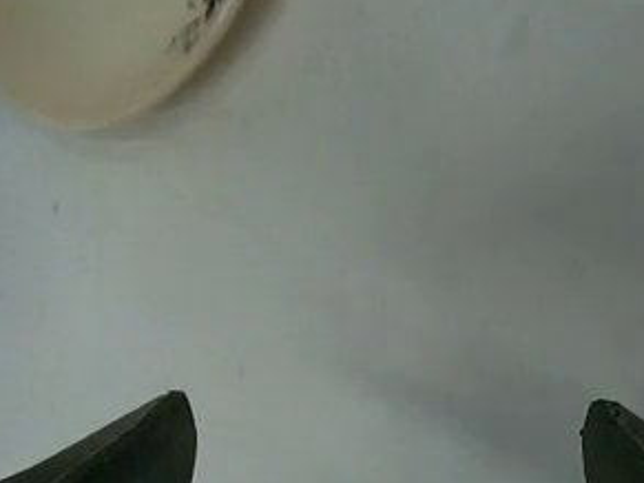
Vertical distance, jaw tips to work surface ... 5.9 cm.
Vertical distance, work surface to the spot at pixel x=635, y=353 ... 0.0 cm.
